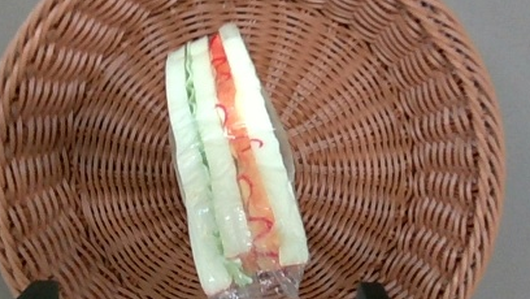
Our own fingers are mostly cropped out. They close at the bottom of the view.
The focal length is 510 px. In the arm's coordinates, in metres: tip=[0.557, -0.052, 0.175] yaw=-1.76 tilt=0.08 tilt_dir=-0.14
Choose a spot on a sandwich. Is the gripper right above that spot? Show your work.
Sandwich: pixel (230, 168)
Where the gripper would land: (219, 247)
Offset right in the picture ≈ 0.004 m
Offset up in the picture ≈ 0.030 m
Picture right, in the arm's axes = (cos(yaw), sin(yaw)) = (cos(-1.76), sin(-1.76)) = (-0.188, -0.982)
Picture up, in the arm's axes = (-sin(yaw), cos(yaw)) = (0.982, -0.188)
Move = offset right × picture right + offset up × picture up = 0.004 × (-0.188, -0.982) + 0.030 × (0.982, -0.188) = (0.029, -0.010) m
Goal = tip + move = (0.557, -0.052) + (0.029, -0.010) = (0.586, -0.062) m
Distance to move = √(0.029² + (-0.010)²) = 0.031 m
Lined up (within 0.02 m)? 0.031 ≥ 0.02, so no
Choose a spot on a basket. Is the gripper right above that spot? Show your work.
Basket: pixel (389, 135)
Where the gripper would land: (219, 247)
Offset right in the picture ≈ 0.100 m
Offset up in the picture ≈ 0.033 m
Picture right, in the arm's axes = (cos(yaw), sin(yaw)) = (cos(-1.76), sin(-1.76)) = (-0.188, -0.982)
Picture up, in the arm's axes = (-sin(yaw), cos(yaw)) = (0.982, -0.188)
Move = offset right × picture right + offset up × picture up = 0.100 × (-0.188, -0.982) + 0.033 × (0.982, -0.188) = (0.014, -0.104) m
Goal = tip + move = (0.557, -0.052) + (0.014, -0.104) = (0.571, -0.156) m
Distance to move = √(0.014² + (-0.104)²) = 0.105 m
Lined up (within 0.02 m)? 0.105 ≥ 0.02, so no
